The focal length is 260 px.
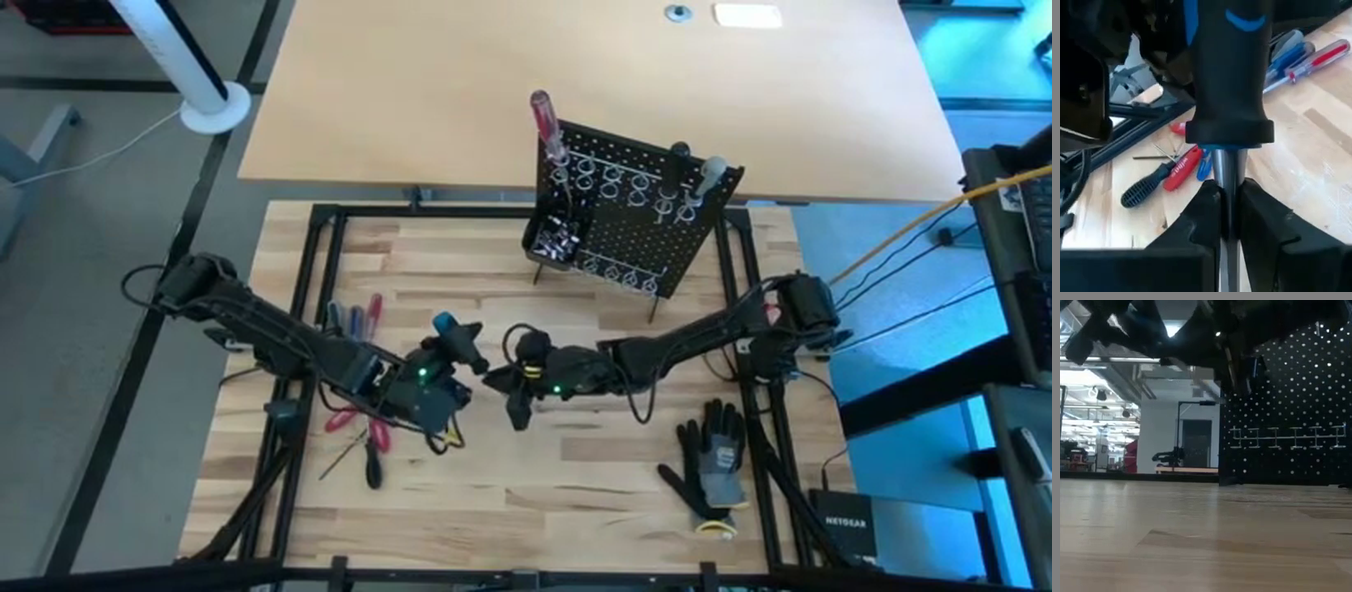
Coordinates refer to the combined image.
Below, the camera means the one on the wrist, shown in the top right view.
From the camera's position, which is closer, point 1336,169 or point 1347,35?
point 1336,169

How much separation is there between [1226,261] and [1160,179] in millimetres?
276

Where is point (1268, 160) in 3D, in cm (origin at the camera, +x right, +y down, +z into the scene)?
(7.2, 1.6, 30.6)

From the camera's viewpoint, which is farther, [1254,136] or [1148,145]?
[1148,145]

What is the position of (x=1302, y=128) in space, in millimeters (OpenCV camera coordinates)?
(113, -21, 309)

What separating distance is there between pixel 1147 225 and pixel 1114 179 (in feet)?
0.422

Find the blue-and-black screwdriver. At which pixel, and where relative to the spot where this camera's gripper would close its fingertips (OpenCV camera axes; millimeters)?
[1227, 66], offset (-2, -45, -19)

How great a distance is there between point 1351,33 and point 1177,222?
409 mm

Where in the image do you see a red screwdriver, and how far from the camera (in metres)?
(1317,59), 0.338 metres

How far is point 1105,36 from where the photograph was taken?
0.362 ft

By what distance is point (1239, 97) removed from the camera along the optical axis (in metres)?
0.093

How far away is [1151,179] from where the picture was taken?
360mm

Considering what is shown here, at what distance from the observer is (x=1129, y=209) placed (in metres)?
0.365

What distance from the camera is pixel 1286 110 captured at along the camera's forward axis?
0.340 meters

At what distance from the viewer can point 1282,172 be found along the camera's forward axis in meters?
0.286

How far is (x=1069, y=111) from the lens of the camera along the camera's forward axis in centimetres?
10.0

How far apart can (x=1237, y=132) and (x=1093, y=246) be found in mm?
339

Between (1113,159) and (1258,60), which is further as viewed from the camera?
(1113,159)

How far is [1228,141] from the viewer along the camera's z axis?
0.092 m
